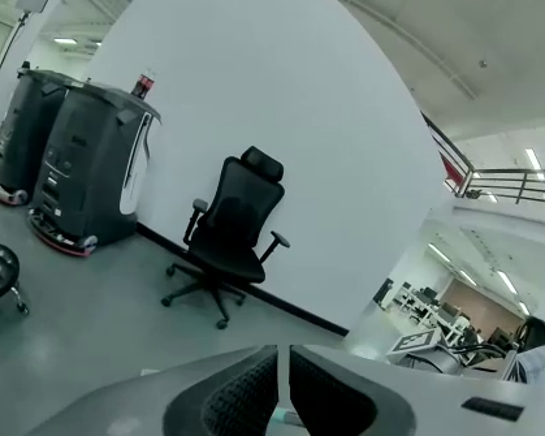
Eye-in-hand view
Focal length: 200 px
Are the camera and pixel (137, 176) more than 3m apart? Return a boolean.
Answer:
False
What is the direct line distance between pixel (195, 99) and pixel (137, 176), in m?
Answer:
0.764m.
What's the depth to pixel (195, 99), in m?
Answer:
1.476m.
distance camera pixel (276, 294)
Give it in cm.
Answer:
174.9cm.
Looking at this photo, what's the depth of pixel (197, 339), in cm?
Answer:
96.6cm.
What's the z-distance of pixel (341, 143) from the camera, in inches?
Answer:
61.1in.
